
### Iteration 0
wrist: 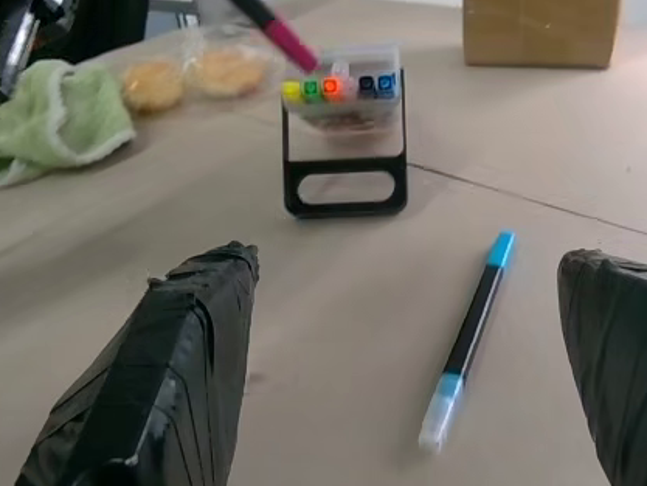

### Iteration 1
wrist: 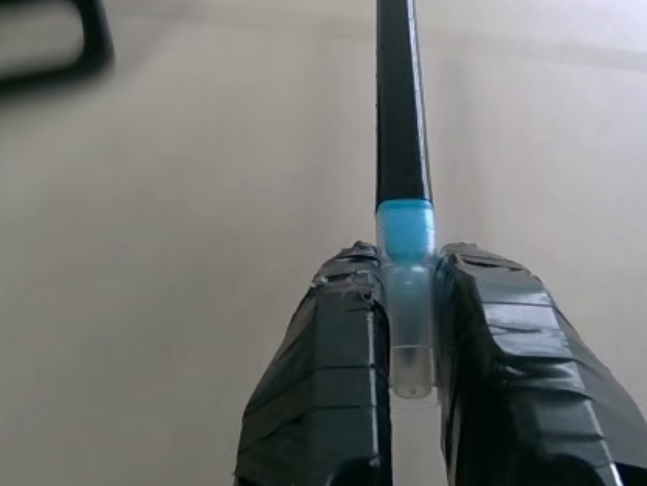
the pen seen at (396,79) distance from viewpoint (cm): 13

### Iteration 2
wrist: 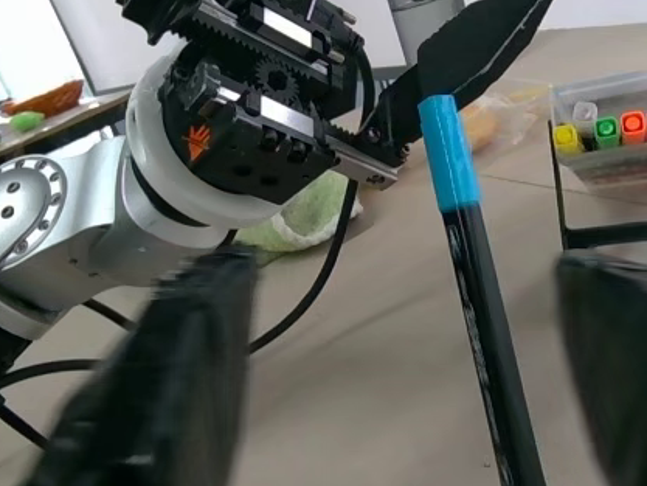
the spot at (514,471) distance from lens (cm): 11
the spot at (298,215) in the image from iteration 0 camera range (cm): 39

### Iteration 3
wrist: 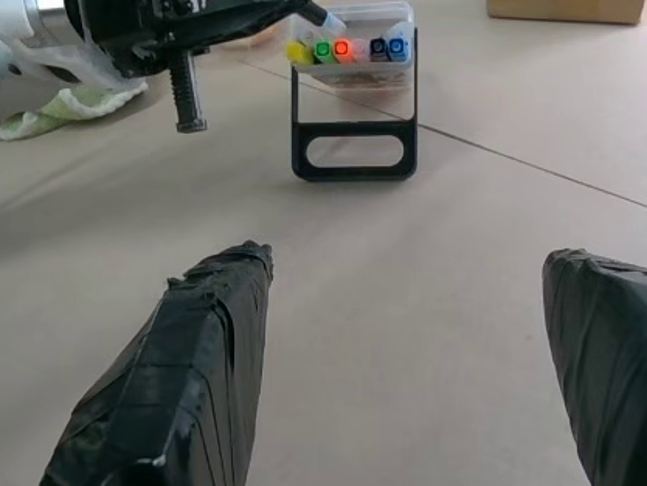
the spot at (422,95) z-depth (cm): 47
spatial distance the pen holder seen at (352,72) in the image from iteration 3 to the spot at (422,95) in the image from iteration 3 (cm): 10
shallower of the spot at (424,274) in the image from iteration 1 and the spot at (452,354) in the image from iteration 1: spot at (452,354) in the image from iteration 1
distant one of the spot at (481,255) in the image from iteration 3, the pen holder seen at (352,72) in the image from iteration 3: pen holder seen at (352,72) in the image from iteration 3
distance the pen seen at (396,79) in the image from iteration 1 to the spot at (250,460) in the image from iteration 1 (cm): 9
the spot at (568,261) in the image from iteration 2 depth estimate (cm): 10
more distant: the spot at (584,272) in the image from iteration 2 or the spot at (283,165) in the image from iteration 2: spot at (283,165) in the image from iteration 2
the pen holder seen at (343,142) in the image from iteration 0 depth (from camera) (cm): 45
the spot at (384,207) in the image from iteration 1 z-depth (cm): 11
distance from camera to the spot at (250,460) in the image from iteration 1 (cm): 6
